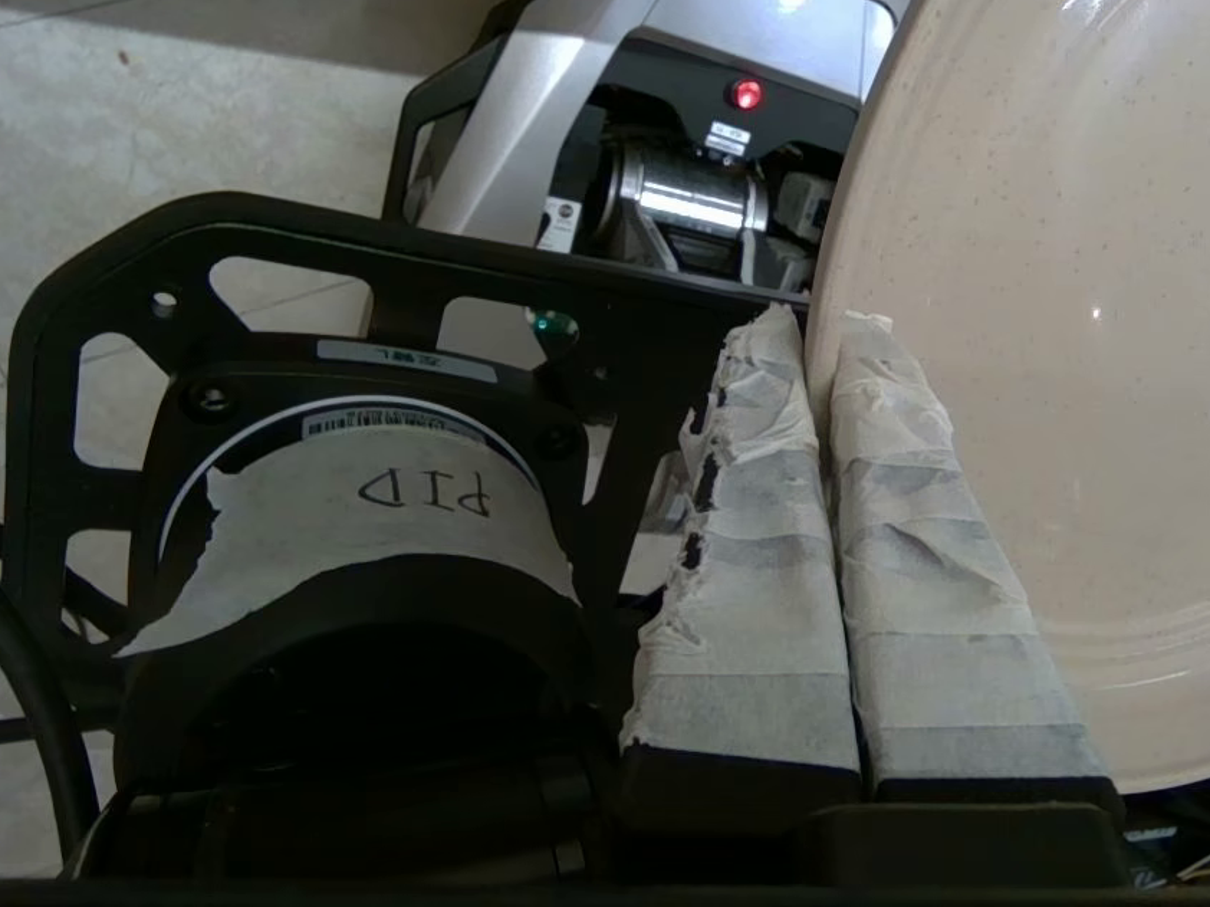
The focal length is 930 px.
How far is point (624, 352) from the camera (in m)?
0.244
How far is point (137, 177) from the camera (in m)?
0.965
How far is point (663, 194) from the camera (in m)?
0.936
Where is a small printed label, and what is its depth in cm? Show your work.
Location: (341, 420)
Edge pixels: (304, 422), (468, 426)
Size in pixels = √((468 − 304)² + (426 − 422)²) = 164 px
Actual size ≈ 3.4 cm
Depth = focal length × actual size / size in pixels = 930 × 3.4 / 164 = 19.3 cm
